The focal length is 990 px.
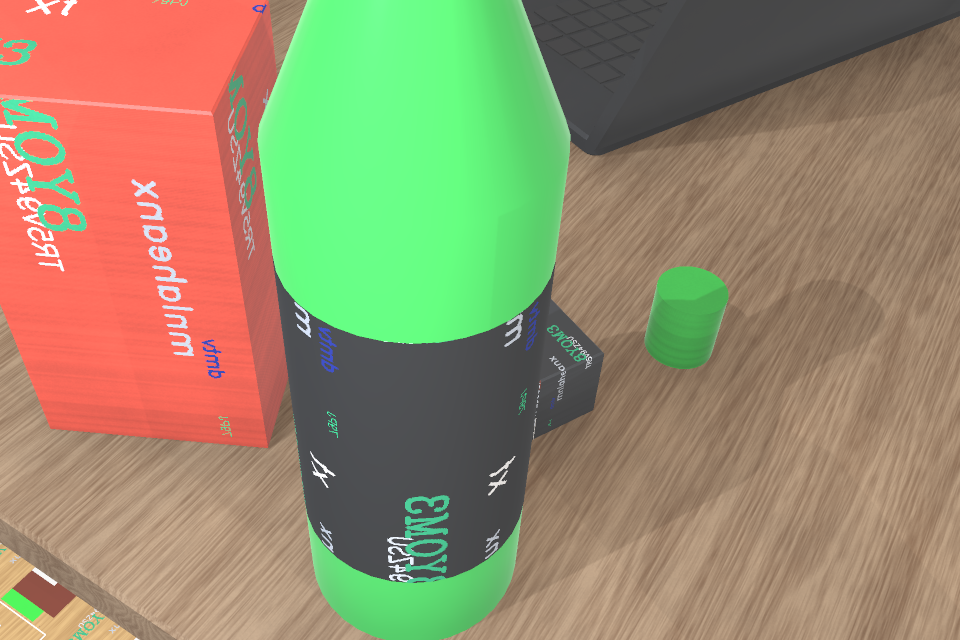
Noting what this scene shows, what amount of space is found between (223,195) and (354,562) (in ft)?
0.406

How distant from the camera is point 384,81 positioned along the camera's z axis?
0.204 meters

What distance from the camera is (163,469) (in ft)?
1.288

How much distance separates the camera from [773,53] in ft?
1.868

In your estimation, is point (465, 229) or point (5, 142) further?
point (5, 142)

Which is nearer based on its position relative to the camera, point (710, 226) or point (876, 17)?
point (710, 226)

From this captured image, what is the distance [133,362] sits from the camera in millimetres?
371

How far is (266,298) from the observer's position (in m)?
0.377

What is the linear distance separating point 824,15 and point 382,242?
0.434m

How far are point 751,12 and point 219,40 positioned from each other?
294 mm

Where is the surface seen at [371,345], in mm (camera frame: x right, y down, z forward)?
(-27, 6, 242)

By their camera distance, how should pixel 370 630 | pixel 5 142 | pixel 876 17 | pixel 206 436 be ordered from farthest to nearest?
pixel 876 17 > pixel 206 436 > pixel 370 630 > pixel 5 142

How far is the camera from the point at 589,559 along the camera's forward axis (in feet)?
1.221

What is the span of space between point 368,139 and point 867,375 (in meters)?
0.317

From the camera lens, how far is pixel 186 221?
32.1 centimetres

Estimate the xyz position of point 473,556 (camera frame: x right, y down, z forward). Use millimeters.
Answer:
(-2, 76, 316)

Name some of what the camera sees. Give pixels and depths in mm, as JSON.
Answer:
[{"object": "box", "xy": [140, 216], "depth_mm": 321}]

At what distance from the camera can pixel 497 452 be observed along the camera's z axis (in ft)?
0.934
